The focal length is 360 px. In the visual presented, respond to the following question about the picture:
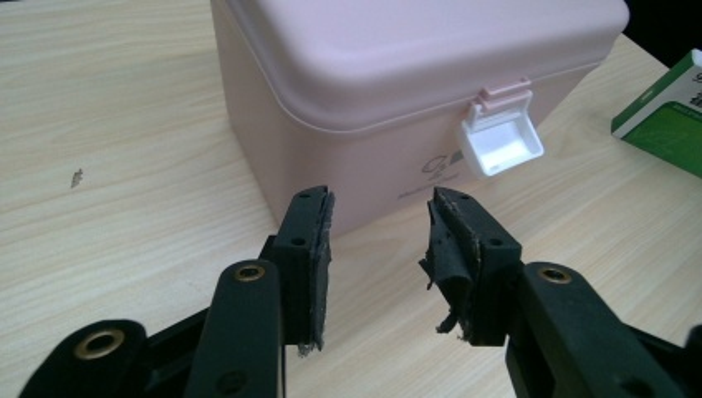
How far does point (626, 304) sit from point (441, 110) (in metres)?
0.239

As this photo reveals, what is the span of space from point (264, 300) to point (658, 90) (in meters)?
0.439

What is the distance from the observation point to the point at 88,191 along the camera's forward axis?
0.809 feet

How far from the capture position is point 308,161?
0.168 m

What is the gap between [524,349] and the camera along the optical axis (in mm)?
72

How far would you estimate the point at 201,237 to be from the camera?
24.4 centimetres

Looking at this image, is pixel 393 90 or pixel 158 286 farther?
pixel 158 286

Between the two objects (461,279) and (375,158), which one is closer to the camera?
(461,279)

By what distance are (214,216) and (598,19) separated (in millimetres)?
257

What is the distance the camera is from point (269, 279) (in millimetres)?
69

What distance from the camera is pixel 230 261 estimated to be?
0.784 feet

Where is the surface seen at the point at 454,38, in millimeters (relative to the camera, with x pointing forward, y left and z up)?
(149, -43, 67)

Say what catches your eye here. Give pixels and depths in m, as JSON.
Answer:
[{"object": "pink storage box", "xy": [398, 92], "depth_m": 0.146}]

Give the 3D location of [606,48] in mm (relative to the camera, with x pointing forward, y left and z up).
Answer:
(207, -148, 87)

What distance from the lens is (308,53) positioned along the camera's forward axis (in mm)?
133

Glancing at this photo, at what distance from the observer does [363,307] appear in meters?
0.239

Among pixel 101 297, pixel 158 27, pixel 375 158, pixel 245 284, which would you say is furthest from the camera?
pixel 158 27

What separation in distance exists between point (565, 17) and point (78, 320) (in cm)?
30.8
